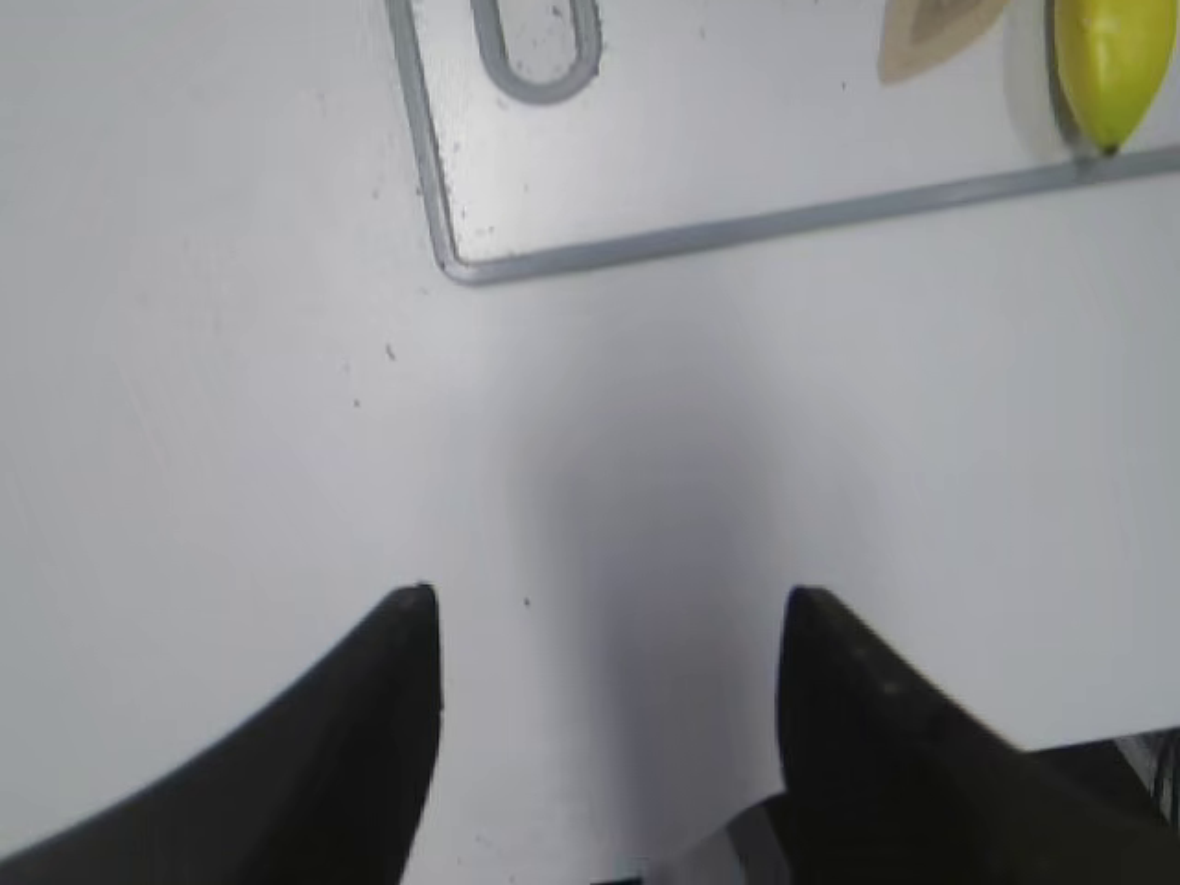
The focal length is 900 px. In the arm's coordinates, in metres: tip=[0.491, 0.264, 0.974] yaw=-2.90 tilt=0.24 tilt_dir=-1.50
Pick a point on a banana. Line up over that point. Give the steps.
Banana: pixel (1112, 45)
Spot straight below the gripper: (578, 440)
Gap right in the picture: about 0.158 m
Gap up in the picture: about 0.126 m
Picture right, in the arm's axes = (cos(yaw), sin(yaw)) = (cos(-2.90), sin(-2.90)) = (-0.971, -0.239)
Picture up, in the arm's axes = (-sin(yaw), cos(yaw)) = (0.239, -0.971)
Move = gap right * picture right + gap up * picture up = 0.158 * (-0.971, -0.239) + 0.126 * (0.239, -0.971) = (-0.123, -0.160) m
New position = tip + move = (0.491, 0.264) + (-0.123, -0.160) = (0.368, 0.104) m
Distance to move = sqrt((-0.123)^2 + (-0.160)^2) = 0.202 m
Lined up already (within 0.02 m)? 0.202 >= 0.02, so no
